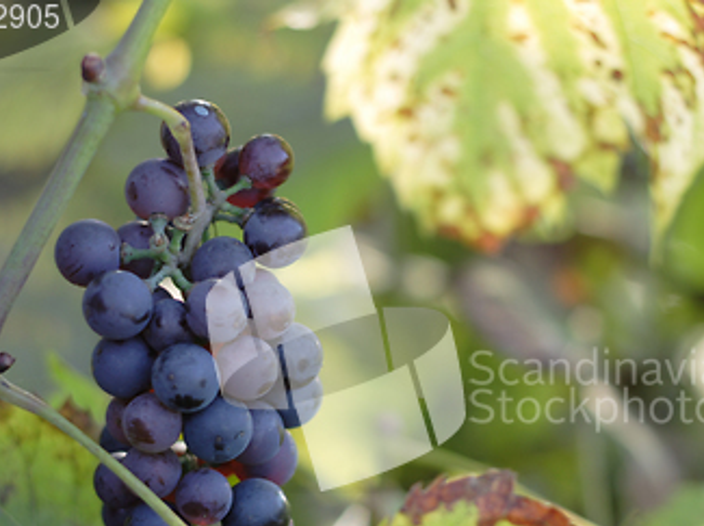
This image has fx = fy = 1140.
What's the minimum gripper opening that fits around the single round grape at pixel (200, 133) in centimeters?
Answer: 1.5cm
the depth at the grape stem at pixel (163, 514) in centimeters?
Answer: 24.0cm
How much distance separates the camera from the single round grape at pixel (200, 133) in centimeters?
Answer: 25.5cm
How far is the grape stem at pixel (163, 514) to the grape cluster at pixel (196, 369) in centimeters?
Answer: 3.2cm
